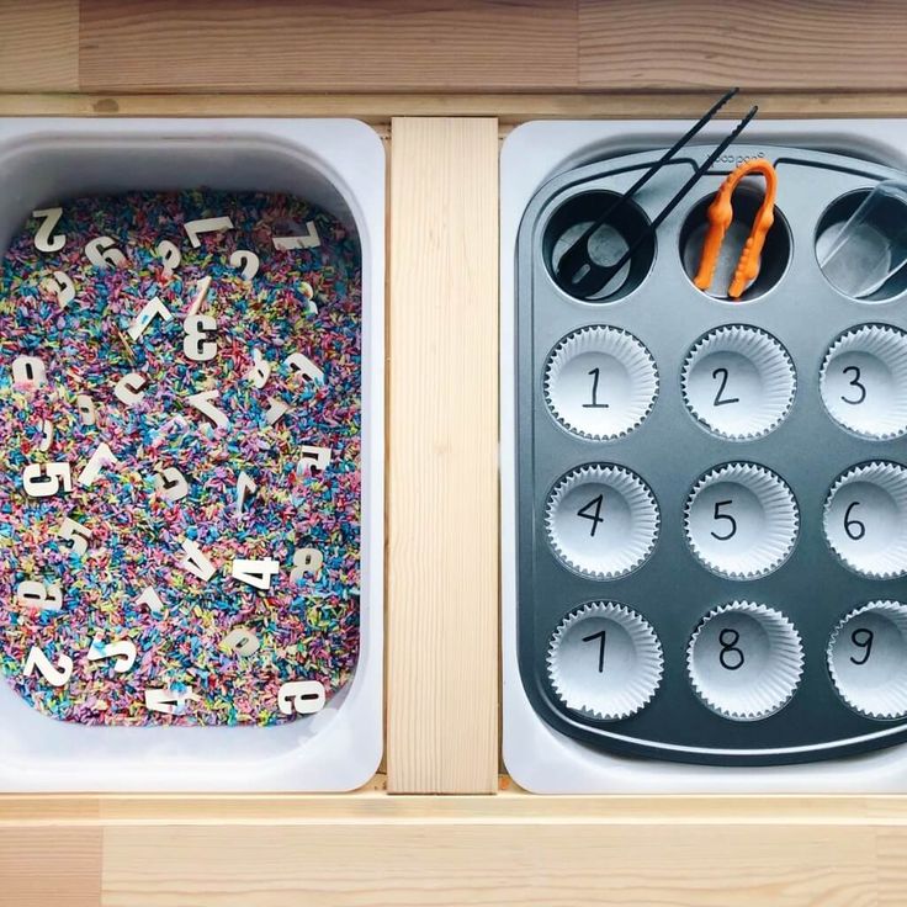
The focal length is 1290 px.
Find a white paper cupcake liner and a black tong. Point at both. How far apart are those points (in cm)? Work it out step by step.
White paper cupcake liner: at (605, 663), depth ~ 77.7 cm
Black tong: at (579, 256), depth ~ 79.1 cm
Gap across the image ~ 24.7 cm
Depth gap = 79.1 - 77.7 = 1.4 cm
Straight-line distance = sqrt(gap across the image**2 + depth gap**2) = sqrt(24.7**2 + 1.4**2) = 24.7 cm
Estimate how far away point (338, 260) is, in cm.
83.9
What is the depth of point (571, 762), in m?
0.75
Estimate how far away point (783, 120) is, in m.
0.78
